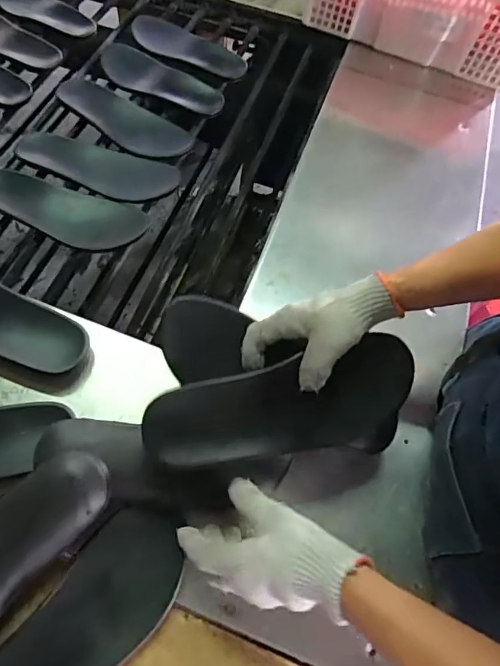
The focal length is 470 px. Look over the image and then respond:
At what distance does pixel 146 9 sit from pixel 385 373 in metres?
0.985

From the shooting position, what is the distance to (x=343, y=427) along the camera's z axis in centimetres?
49.0

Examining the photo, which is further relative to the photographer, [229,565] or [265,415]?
[265,415]

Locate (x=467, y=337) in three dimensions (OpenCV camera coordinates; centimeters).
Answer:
(29.2, 0.2, 65.7)

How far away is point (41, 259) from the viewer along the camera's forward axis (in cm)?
85.1

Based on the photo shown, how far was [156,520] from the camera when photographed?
0.504m

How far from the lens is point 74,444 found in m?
0.498

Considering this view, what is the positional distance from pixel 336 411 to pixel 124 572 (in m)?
0.259

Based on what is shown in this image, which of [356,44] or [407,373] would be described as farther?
[356,44]

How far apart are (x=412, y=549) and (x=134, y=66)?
873 mm

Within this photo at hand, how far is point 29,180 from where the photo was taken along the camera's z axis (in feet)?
2.253

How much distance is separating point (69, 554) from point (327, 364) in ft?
1.008

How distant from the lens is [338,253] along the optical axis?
2.334ft

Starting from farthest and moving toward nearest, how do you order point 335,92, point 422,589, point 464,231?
1. point 335,92
2. point 464,231
3. point 422,589

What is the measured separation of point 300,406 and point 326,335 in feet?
0.255

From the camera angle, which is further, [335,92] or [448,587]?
[335,92]

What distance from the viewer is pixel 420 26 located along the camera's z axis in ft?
2.664

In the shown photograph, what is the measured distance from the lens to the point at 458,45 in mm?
813

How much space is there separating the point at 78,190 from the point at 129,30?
1.428 feet

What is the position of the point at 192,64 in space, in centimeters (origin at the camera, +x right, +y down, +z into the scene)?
(-11.0, -51.6, 83.8)

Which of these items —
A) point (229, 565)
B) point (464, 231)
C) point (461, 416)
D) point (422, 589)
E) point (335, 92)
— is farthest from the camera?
point (335, 92)

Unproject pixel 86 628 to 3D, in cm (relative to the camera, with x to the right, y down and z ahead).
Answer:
(-15.0, 26.4, 45.2)

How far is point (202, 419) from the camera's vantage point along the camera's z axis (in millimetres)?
470
